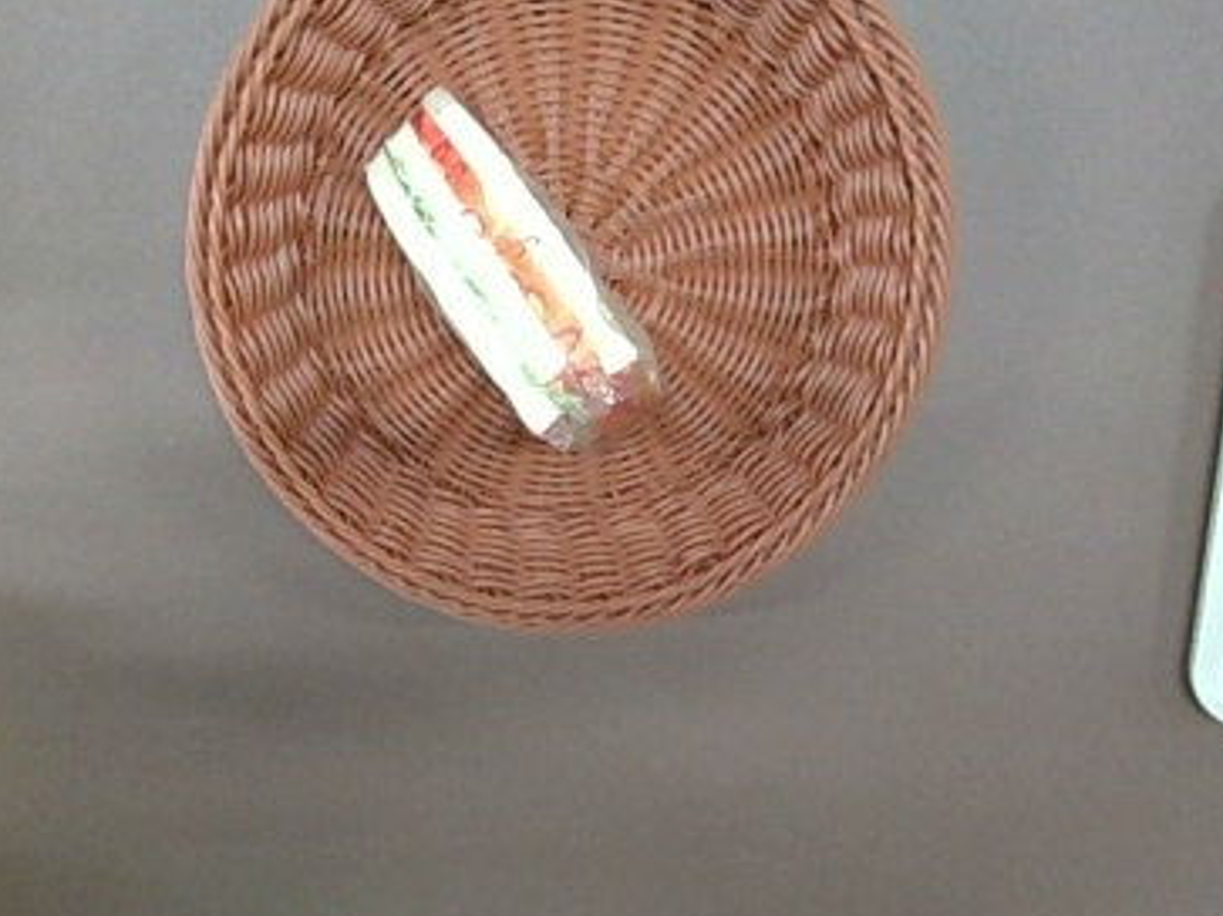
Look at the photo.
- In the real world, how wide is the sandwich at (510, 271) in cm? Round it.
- 6 centimetres, roughly.
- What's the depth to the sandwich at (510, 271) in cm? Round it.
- Looks like 47 centimetres.
